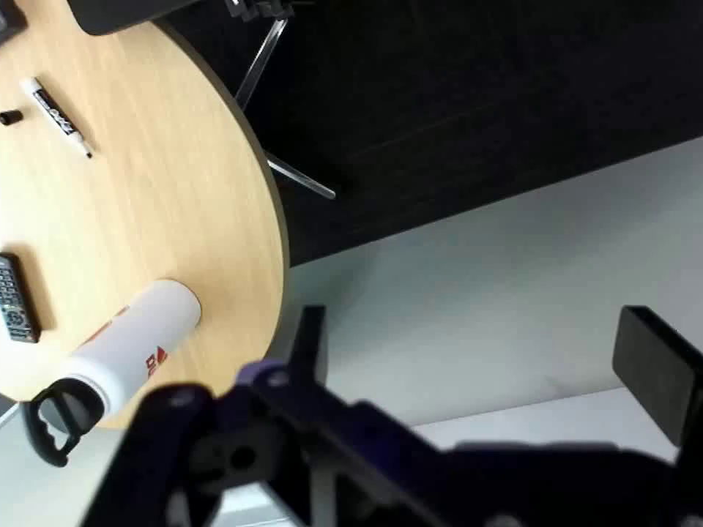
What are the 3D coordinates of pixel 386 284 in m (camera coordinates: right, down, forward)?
(0.070, 0.042, 1.072)

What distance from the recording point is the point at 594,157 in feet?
4.122

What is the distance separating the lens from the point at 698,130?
1.189 metres

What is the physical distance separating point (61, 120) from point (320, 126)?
72.7cm

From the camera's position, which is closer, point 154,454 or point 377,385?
point 154,454

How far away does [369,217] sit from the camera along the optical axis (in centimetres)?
141.7

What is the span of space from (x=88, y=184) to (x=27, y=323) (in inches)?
11.31

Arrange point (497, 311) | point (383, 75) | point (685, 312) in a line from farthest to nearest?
point (383, 75) → point (497, 311) → point (685, 312)

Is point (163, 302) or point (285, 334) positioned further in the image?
point (285, 334)

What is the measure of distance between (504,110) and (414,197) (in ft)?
0.988

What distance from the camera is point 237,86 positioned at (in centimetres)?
137.9

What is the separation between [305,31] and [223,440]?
1303 millimetres

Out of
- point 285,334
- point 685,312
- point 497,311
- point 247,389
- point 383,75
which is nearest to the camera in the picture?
point 247,389

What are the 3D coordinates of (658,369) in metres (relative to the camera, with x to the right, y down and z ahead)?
(0.078, 0.027, 0.133)

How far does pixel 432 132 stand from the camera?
4.259 ft

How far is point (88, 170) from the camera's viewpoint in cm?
74.6

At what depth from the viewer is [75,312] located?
0.871 m

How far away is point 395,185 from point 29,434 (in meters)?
0.981

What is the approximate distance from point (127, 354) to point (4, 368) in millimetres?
449

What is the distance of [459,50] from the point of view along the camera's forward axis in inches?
47.94

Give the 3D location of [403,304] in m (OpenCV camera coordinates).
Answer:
(0.093, 0.073, 0.964)

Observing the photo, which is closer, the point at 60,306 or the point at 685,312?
the point at 685,312

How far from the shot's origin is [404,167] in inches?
52.91
